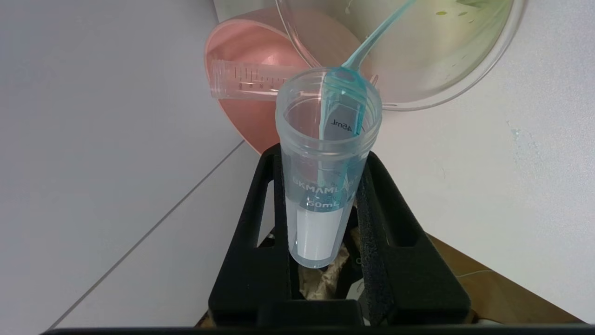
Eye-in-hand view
Question: Distance of the surface at column 400, row 216 from the lens (inches)?
Answer: 3.5

Question: Which of the surface at column 85, row 281 and the surface at column 137, row 303 is the camera farther from?
Answer: surface at column 137, row 303

Question: Depth of the bowl at column 251, row 118 from the viewer (inches)?
Answer: 11.5

Question: Quick sanity check: the surface at column 306, row 28 more than 4.5 inches out from the camera?
Answer: yes

Question: the depth at the surface at column 386, row 139 (inches)?
Answer: 11.8

Question: distance camera the surface at column 183, row 77
[inches]
Answer: 12.4

Question: Does the gap between the lens and the surface at column 196, row 130 exceed 6 inches?
Answer: yes

